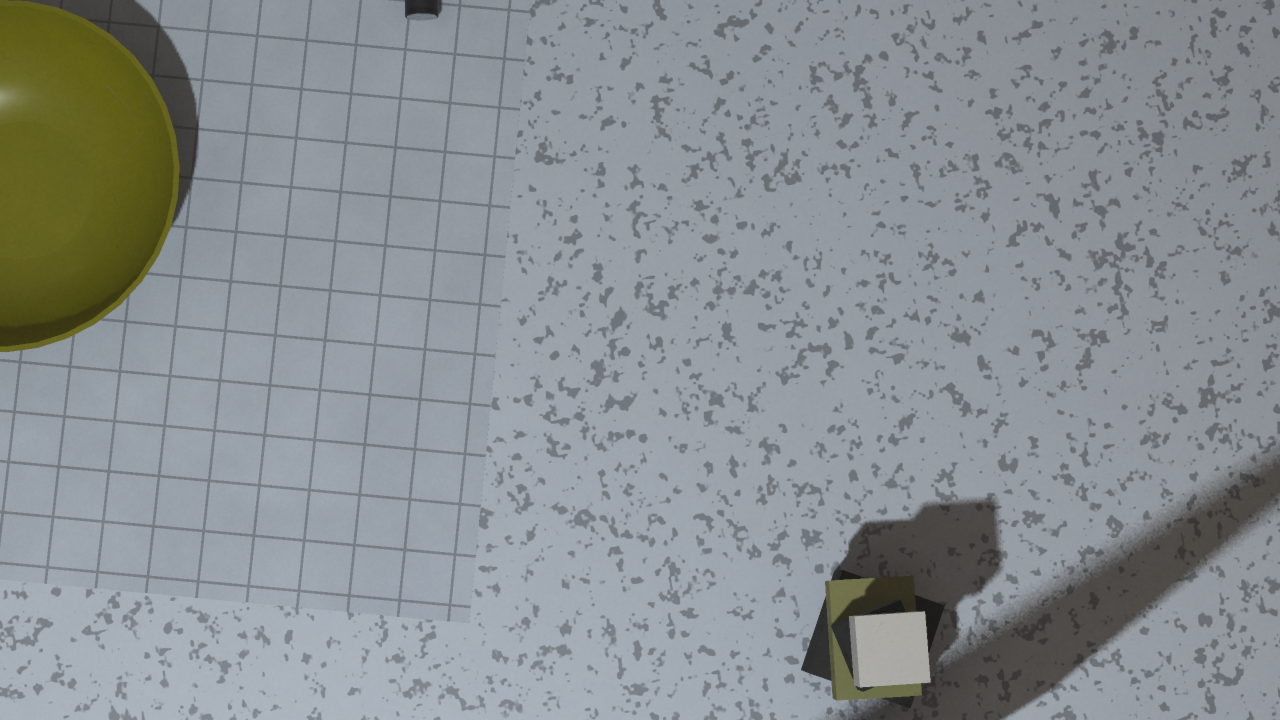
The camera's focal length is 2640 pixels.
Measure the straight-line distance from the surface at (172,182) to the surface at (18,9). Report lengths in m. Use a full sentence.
The straight-line distance between the surface at (172,182) and the surface at (18,9) is 0.12m.
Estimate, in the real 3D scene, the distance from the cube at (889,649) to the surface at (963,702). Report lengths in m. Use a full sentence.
A straight line from the cube at (889,649) to the surface at (963,702) would be 0.17m long.
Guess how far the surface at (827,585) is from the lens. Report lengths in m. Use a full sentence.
The surface at (827,585) has a depth from the camera of 1.35m.
